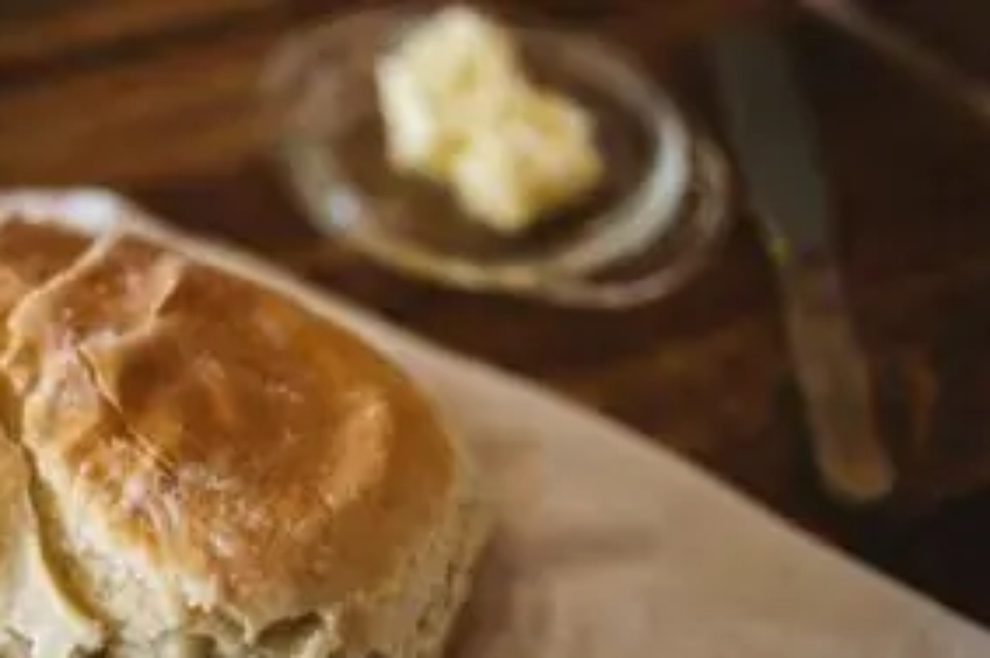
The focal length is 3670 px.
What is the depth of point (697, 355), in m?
1.034
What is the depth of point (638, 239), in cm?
107.1
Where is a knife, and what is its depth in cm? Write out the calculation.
Pixel: (802, 257)
Edge pixels: (743, 26), (865, 502)
Apparent size = sqrt((865 - 743)^2 + (502 - 26)^2) = 491 px
Real size ≈ 14.2 cm
Depth = focal length * real size / apparent size = 3670 * 14.2 / 491 = 106.1 cm
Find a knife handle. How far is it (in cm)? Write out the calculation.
Pixel: (830, 376)
Edge pixels: (781, 239), (865, 502)
Apparent size = sqrt((865 - 781)^2 + (502 - 239)^2) = 276 px
Real size ≈ 7.6 cm
Depth = focal length * real size / apparent size = 3670 * 7.6 / 276 = 101.1 cm
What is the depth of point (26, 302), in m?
0.885
